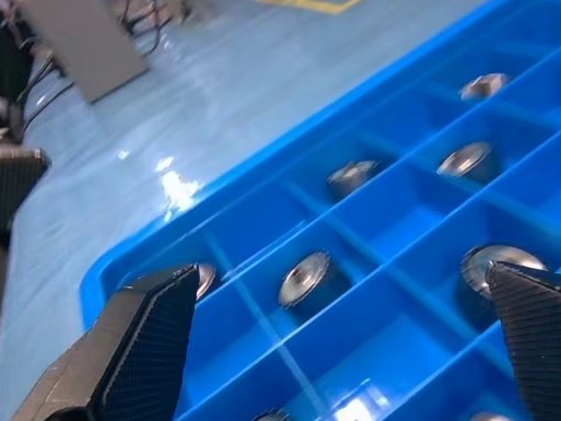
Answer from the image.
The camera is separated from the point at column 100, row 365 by 2.5 in.
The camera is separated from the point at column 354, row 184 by 9.4 in.
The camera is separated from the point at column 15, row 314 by 14.0 in.
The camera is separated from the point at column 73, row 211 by 17.9 in.
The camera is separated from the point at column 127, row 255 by 8.5 in.
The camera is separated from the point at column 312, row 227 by 8.1 in.
